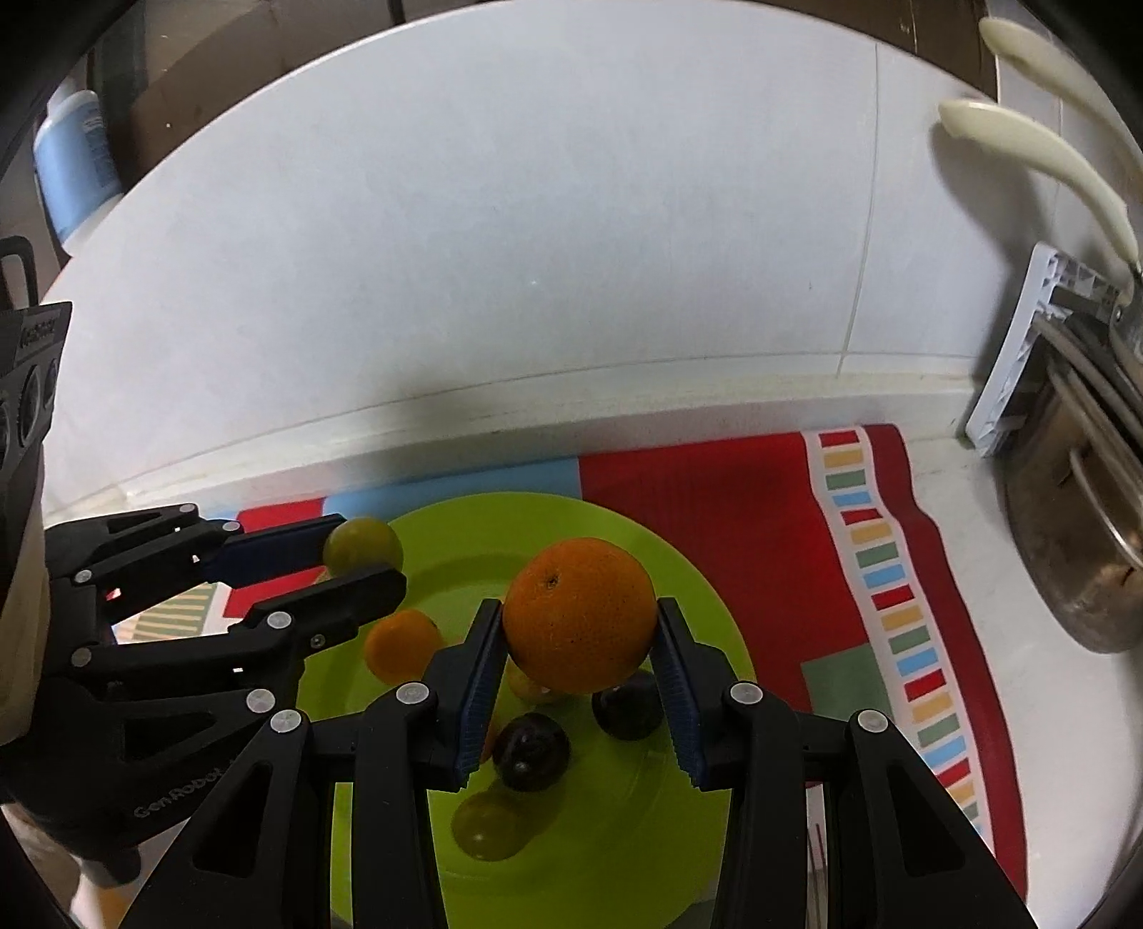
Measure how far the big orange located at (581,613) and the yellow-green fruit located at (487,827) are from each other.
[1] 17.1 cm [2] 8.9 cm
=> [2]
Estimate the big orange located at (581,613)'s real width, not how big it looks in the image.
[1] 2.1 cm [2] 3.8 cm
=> [2]
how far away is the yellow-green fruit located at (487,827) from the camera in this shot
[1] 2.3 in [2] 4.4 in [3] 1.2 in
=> [2]
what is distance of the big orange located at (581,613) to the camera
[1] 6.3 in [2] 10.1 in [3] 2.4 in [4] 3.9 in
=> [4]
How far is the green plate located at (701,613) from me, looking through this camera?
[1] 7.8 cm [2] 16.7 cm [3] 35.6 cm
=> [2]
